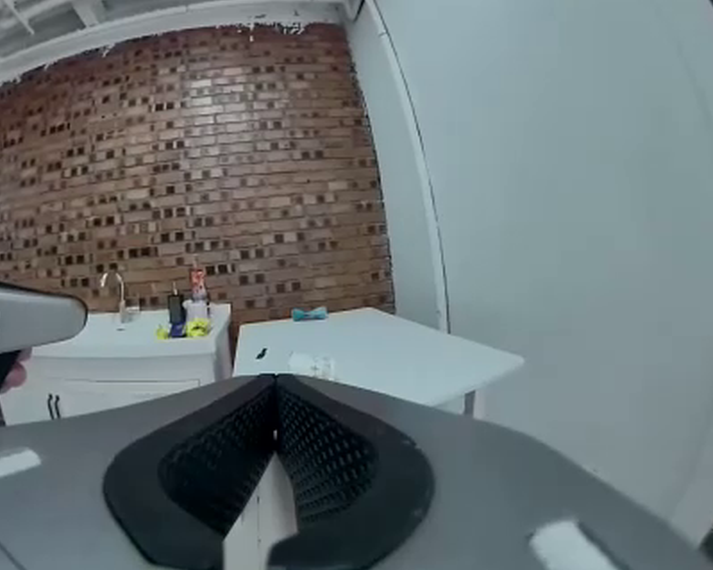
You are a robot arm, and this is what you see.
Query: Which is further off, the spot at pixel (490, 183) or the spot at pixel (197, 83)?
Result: My answer is the spot at pixel (197, 83).
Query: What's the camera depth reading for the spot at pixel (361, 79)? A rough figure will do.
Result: Roughly 128 centimetres.
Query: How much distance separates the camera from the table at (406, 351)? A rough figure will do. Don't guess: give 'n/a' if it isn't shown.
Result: Looks like 72 centimetres.
